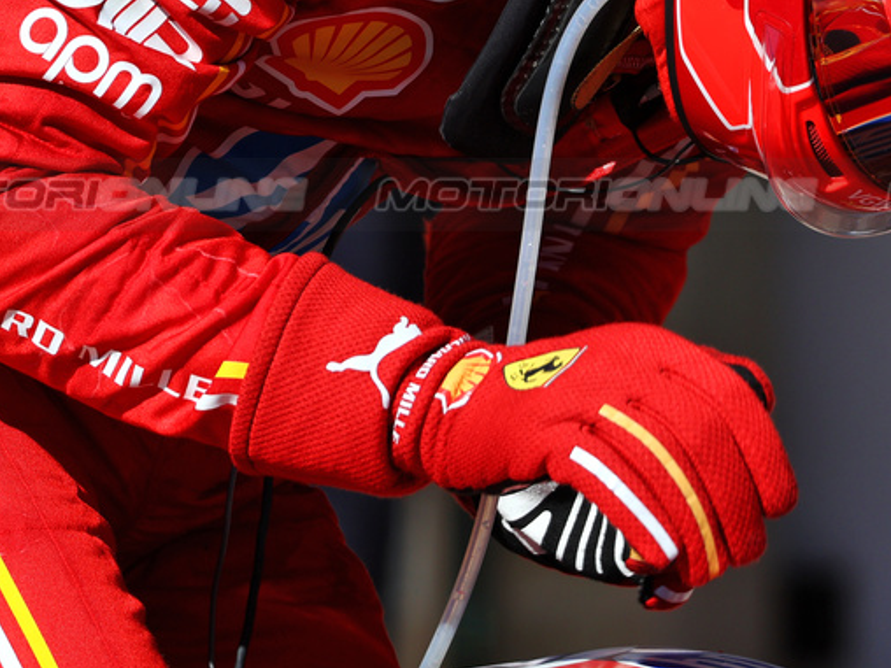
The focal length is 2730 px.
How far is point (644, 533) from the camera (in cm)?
100.6
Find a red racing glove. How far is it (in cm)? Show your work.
Location: (523, 421)
Edges: (249, 369), (791, 476)
Size in the image = sqrt((791 - 249)^2 + (476 - 369)^2) = 552 px
Physical size: about 21.0 cm
Distance from the camera = focal length * physical size / size in the image = 2730 * 21.0 / 552 = 103.9 cm
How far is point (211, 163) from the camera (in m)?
1.225
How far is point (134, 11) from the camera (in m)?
1.055
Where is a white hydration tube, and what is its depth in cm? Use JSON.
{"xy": [509, 330], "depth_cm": 114.5}
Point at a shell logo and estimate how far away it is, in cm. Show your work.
Location: (351, 55)
Edges: (270, 69), (432, 42)
Size in the image = sqrt((432 - 270)^2 + (69 - 42)^2) = 164 px
Physical size: about 7.0 cm
Distance from the camera = focal length * physical size / size in the image = 2730 * 7.0 / 164 = 116.5 cm
